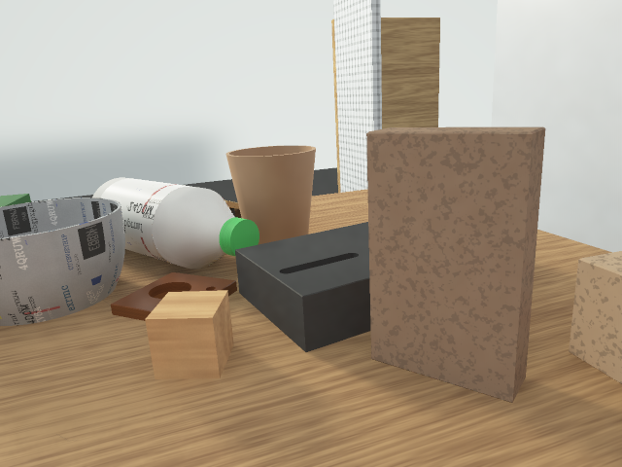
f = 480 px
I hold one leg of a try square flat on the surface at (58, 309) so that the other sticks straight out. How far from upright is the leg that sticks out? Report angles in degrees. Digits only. 63
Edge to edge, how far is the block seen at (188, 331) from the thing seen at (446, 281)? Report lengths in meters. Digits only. 0.079
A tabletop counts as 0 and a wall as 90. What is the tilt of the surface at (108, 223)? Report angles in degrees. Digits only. 90
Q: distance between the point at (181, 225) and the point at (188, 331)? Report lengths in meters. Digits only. 0.150
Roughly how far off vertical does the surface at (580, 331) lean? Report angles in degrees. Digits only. 0
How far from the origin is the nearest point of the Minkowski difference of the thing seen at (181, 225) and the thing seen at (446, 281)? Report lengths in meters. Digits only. 0.141
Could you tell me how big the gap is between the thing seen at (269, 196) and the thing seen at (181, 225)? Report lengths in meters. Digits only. 0.019
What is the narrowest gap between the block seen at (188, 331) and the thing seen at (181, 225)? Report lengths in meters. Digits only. 0.089
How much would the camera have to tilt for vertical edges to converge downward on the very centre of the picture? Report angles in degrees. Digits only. 74
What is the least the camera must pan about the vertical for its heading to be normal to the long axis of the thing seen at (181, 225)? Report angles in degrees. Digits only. 40
